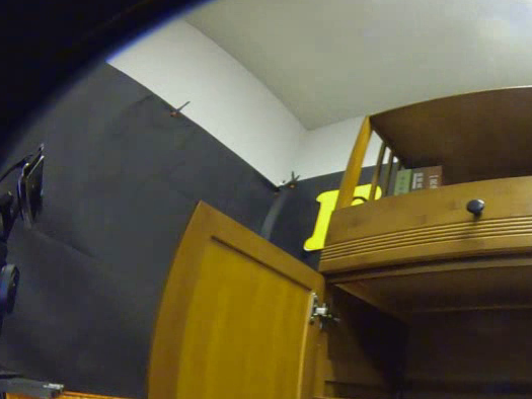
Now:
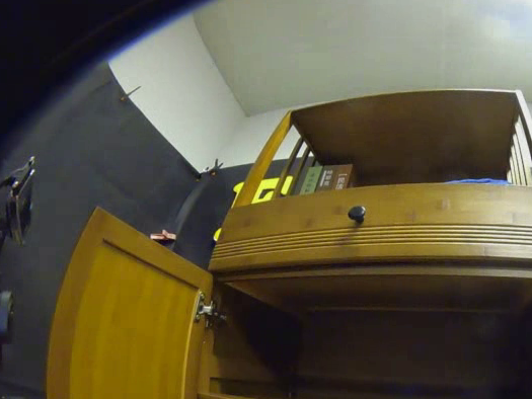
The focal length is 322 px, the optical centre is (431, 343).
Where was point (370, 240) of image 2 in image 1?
[491, 233]
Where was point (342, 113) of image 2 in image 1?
[420, 116]
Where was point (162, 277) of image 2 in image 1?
[275, 277]
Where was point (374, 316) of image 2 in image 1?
[483, 316]
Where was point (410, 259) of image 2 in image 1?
out of view
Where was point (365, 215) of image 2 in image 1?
[483, 208]
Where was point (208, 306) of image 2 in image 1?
[322, 308]
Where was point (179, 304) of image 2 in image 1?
[294, 305]
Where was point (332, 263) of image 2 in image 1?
[456, 258]
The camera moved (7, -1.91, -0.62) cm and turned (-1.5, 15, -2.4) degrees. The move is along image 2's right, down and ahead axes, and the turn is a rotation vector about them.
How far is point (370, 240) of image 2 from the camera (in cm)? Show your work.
Same point in image 1: (491, 233)
Lens distortion: too large to triangulate
Estimated depth ≈ 43.8 cm
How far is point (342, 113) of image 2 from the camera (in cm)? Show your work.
Same point in image 1: (420, 116)
Lens distortion: too large to triangulate
Estimated depth ≈ 61.9 cm
